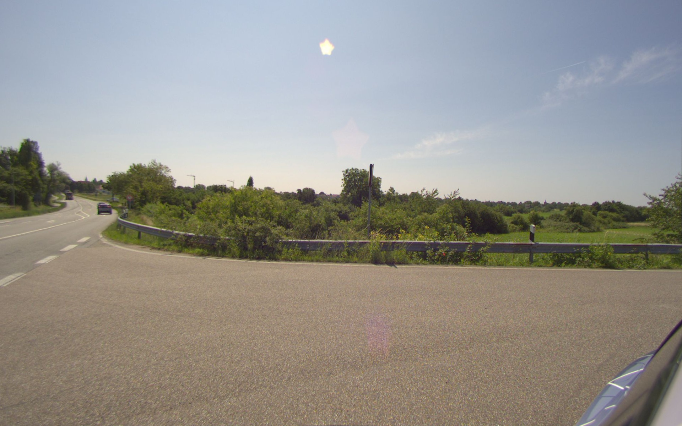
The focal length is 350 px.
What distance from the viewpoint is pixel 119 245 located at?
13049 mm

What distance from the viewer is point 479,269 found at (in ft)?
28.3

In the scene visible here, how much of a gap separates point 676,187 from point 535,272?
17.7 m

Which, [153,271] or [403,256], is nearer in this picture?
[153,271]

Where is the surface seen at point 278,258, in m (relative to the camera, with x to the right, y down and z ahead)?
(-1.64, 1.35, 9.93)

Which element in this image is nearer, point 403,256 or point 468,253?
point 403,256

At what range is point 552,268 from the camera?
30.1 ft

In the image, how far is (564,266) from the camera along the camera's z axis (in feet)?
31.4

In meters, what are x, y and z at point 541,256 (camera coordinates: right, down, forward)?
(6.23, 1.40, 10.70)

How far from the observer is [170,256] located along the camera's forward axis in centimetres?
1038

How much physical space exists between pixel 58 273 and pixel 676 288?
1278 centimetres

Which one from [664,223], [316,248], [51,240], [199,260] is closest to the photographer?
[199,260]

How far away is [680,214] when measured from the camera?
1968 centimetres

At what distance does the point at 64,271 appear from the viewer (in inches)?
313

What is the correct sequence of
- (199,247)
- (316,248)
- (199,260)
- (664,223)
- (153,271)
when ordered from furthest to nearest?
(664,223)
(199,247)
(316,248)
(199,260)
(153,271)

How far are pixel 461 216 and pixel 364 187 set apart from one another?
21.1 m

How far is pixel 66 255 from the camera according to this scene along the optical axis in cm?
1048

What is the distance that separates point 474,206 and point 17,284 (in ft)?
243

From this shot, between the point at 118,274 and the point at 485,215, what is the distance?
257 feet

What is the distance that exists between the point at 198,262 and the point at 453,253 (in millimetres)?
6965

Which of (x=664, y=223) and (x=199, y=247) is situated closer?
(x=199, y=247)

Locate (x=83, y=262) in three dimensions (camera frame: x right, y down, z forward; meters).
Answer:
(-6.52, 1.33, 9.09)

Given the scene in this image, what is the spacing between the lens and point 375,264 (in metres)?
9.10
